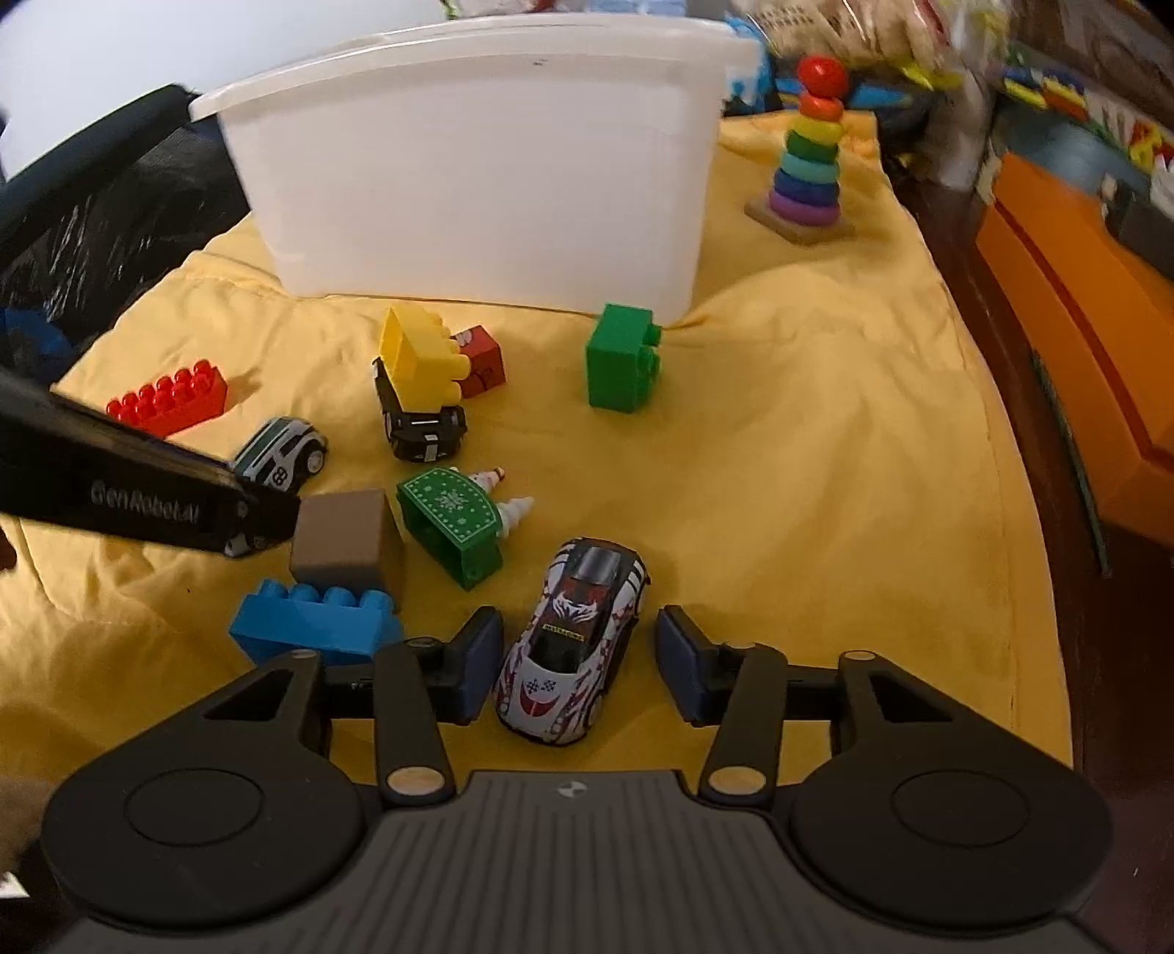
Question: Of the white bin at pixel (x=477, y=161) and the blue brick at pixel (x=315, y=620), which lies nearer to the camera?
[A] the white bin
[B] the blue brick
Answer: [B]

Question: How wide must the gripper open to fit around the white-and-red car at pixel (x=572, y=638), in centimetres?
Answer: 2.8 cm

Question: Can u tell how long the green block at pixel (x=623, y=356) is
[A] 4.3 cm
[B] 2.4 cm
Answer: [A]

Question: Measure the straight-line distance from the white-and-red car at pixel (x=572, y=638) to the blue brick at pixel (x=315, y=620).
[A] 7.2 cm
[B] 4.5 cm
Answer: [A]

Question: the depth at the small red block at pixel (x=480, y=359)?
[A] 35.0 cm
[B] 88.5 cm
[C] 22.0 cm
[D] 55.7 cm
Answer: [C]

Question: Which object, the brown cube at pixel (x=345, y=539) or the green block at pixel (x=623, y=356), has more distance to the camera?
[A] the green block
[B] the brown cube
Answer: [A]

